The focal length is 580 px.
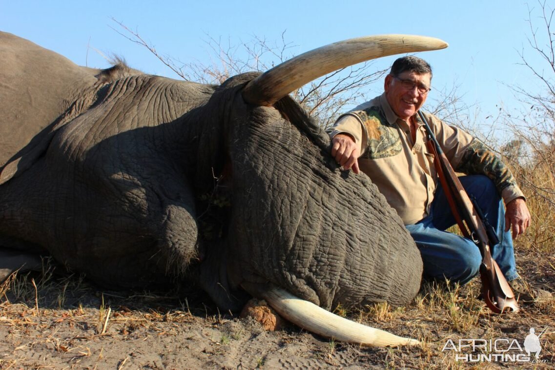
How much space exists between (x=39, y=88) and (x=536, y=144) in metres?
6.13

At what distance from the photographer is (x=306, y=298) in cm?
328

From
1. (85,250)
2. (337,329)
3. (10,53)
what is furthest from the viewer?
(10,53)

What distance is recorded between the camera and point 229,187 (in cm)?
360

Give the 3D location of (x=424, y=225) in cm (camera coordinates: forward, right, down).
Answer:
(433, 109, 30)

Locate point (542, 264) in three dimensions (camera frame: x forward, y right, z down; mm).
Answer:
(5023, 2278, 682)

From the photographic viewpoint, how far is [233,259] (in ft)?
11.2

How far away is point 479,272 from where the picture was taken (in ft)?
13.7

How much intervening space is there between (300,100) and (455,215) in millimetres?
3525

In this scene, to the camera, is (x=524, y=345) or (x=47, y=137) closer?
(x=524, y=345)

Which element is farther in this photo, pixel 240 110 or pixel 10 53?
pixel 10 53

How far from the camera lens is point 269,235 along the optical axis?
3.23 metres

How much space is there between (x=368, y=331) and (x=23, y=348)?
1.74 m

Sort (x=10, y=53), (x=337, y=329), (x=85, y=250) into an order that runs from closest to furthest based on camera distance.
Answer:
(x=337, y=329) → (x=85, y=250) → (x=10, y=53)

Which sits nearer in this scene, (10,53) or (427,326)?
(427,326)

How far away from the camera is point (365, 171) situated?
4152 millimetres

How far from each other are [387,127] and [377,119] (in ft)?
0.31

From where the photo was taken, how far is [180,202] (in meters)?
3.45

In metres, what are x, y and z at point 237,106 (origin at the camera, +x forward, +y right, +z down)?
(3.53, -0.24, -0.47)

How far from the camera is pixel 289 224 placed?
3223mm

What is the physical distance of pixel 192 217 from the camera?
3402mm

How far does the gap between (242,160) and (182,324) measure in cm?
98

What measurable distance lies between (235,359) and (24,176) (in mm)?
2088
